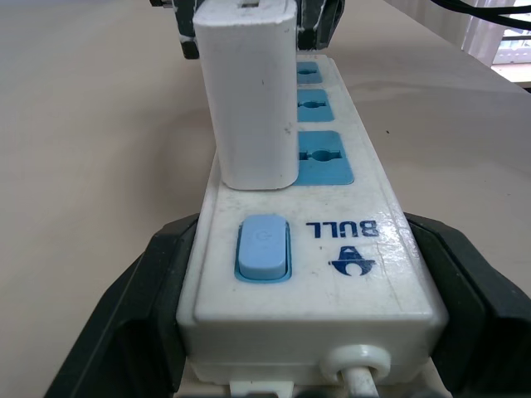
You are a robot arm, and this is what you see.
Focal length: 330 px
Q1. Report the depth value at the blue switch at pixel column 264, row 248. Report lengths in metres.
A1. 0.074 metres

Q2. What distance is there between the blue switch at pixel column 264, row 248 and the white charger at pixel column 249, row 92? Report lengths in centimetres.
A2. 3.5 centimetres

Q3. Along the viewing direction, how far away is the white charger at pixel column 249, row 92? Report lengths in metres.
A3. 0.074 metres

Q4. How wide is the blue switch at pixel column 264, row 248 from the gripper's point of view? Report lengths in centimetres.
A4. 1.1 centimetres

